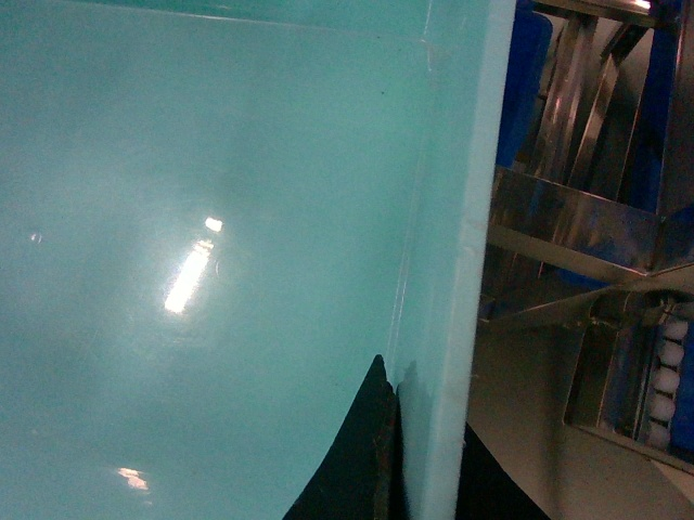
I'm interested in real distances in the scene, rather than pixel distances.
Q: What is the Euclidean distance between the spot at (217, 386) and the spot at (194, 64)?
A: Roughly 130 millimetres.
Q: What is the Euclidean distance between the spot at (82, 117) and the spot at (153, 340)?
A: Roughly 101 millimetres.
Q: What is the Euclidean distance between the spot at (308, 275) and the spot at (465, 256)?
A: Roughly 94 millimetres.
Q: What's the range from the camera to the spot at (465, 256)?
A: 68 millimetres, roughly.
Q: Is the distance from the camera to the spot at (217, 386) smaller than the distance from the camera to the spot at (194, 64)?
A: yep
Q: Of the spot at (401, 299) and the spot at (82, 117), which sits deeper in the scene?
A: The spot at (82, 117) is more distant.
